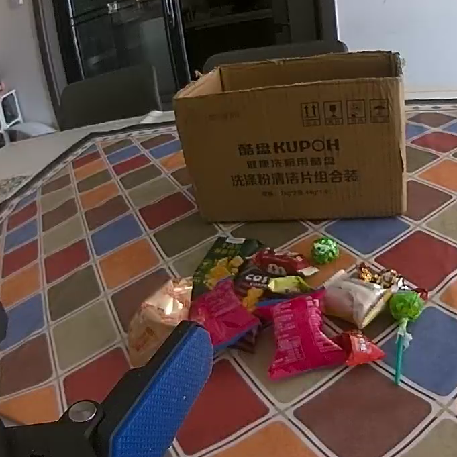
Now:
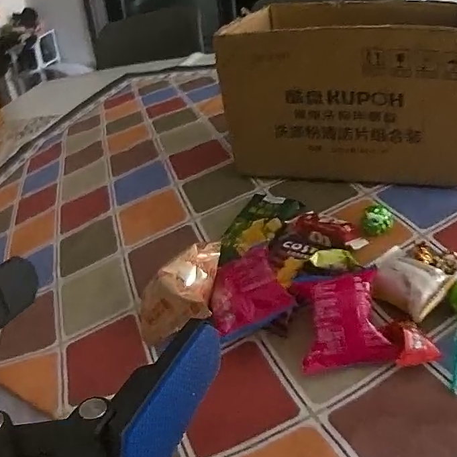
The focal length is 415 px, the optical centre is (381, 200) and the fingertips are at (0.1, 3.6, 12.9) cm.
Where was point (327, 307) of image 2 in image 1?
[285, 322]
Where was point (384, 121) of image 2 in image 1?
[325, 164]
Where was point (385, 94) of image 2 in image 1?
[323, 140]
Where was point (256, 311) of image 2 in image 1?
[227, 331]
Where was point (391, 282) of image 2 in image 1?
[338, 299]
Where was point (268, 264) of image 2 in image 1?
[234, 294]
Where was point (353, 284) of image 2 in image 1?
[305, 302]
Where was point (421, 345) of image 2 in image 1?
[366, 348]
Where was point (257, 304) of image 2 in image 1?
[227, 325]
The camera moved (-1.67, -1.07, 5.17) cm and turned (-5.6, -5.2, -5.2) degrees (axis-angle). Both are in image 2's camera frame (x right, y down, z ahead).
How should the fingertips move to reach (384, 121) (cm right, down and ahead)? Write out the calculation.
Match in image 1: (325, 164)
Lens distortion: too large to triangulate
Depth ~ 34.6 cm
Right of the camera = (x - centre x) * depth / focal length = (384 - 381) * 34.6 / 415 = 0.3 cm
Down from the camera = (y - centre y) * depth / focal length = (121 - 200) * 34.6 / 415 = -6.6 cm
Offset = (right, down, depth) - fingertips = (0.3, -6.6, 34.6) - (0.1, 3.6, 12.9) = (0.2, -10.2, 21.7) cm
Would the fingertips close on that exact spot? no
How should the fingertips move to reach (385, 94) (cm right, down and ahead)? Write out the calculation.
Match in image 1: (323, 140)
Lens distortion: too large to triangulate
Depth ~ 33.1 cm
Right of the camera ~ 0.3 cm
Down from the camera ~ -8.7 cm
Offset = (right, down, depth) - fingertips = (0.3, -8.7, 33.1) - (0.1, 3.6, 12.9) = (0.2, -12.3, 20.2) cm
Would the fingertips close on that exact spot? no
